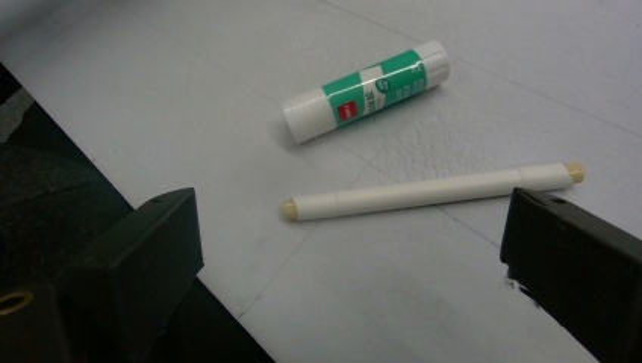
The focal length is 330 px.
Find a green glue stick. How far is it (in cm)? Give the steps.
Pixel: (324, 109)
Opposite edges: (287, 123), (447, 59)
Apparent span = sqrt((447 - 287)**2 + (123 - 59)**2) = 172 px
True span ~ 9.7 cm
Distance from the camera = focal length * true span / apparent span = 330 * 9.7 / 172 = 18.6 cm
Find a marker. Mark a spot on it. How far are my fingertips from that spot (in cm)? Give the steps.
Where the fingertips would meet: pixel (346, 200), depth ~ 11.2 cm
Marker: pixel (548, 177), depth ~ 15.9 cm
Forward = object depth - fingertip depth = 15.9 - 11.2 = 4.7 cm
Right of the fingertips ~ 10.2 cm
Down from the fingertips ~ -0.8 cm
Distance = sqrt(forward**2 + right**2 + down**2) = sqrt(4.7**2 + 10.2**2 + (-0.8)**2) = 11.3 cm
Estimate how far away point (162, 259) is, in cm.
7.4
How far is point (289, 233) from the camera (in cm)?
18.1
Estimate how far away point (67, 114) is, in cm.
25.1
